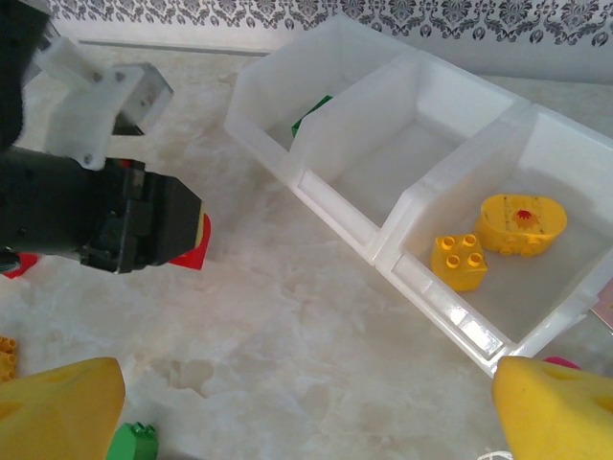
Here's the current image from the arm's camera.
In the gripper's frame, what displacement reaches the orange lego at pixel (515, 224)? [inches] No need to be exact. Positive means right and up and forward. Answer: (+7, -2, +8)
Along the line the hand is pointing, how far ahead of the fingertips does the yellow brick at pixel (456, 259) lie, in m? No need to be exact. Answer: 0.17
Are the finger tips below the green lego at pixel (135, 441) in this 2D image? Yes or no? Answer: No
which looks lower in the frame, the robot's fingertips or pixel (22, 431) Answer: Pixel (22, 431)
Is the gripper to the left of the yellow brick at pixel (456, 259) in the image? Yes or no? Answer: Yes
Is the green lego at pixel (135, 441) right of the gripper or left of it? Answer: left
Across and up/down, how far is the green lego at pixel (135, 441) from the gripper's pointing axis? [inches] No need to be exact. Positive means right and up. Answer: (-5, -7)
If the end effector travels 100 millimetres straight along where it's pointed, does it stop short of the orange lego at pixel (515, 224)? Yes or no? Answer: Yes
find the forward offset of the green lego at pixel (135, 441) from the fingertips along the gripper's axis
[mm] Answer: 102
